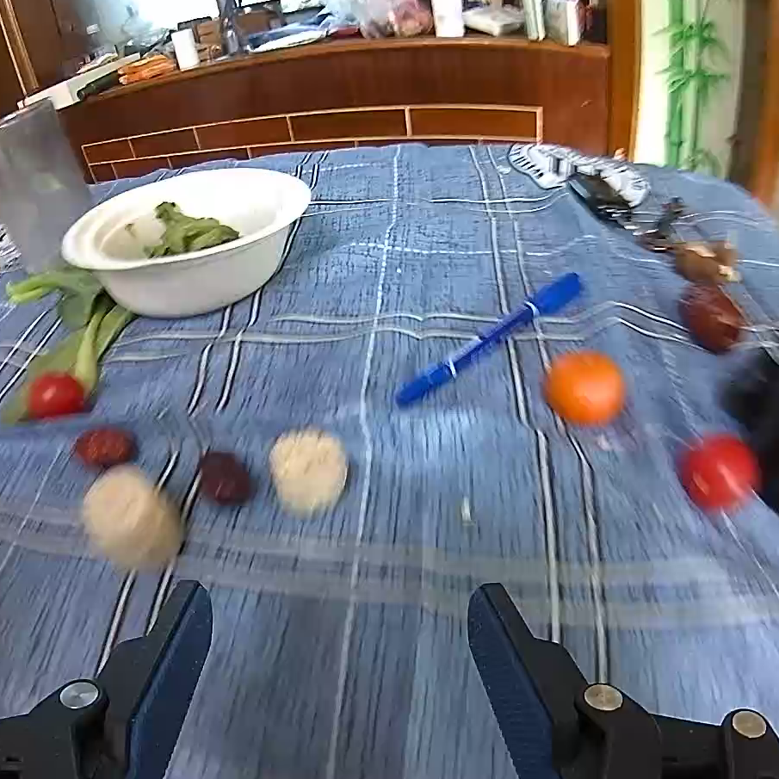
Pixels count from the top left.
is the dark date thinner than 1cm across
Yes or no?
No.
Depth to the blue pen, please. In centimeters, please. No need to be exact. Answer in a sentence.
Relative to the camera, the blue pen sits at a depth of 25cm.
